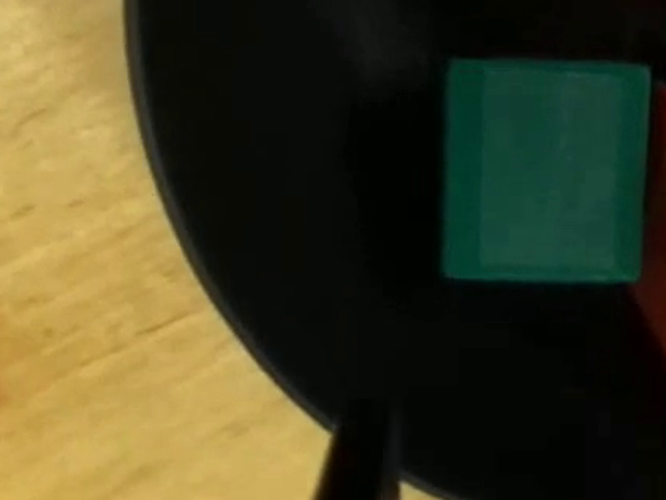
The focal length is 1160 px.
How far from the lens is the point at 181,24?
188 millimetres

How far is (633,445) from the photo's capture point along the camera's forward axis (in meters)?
0.217

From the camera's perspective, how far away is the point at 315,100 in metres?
0.225

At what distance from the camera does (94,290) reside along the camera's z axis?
263 millimetres

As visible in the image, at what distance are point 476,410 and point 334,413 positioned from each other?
0.110ft

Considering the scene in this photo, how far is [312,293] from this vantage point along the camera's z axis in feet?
0.690

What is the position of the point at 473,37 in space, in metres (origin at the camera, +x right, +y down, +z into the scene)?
(0.029, -0.042, 0.235)

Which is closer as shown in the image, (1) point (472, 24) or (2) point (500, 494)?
(2) point (500, 494)

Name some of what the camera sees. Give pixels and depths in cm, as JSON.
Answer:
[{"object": "green block", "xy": [543, 170], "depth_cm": 20.9}]

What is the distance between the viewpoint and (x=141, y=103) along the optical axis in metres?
0.178

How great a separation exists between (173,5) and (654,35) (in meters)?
0.100

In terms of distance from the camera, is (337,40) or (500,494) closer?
(500,494)

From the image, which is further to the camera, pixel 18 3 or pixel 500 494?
pixel 18 3

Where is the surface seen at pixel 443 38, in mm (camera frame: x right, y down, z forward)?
(23, -42, 235)

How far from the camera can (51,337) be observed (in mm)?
268

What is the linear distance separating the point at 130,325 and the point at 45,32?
64 millimetres

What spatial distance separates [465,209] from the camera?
0.696 feet

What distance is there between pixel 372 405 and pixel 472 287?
0.305 ft
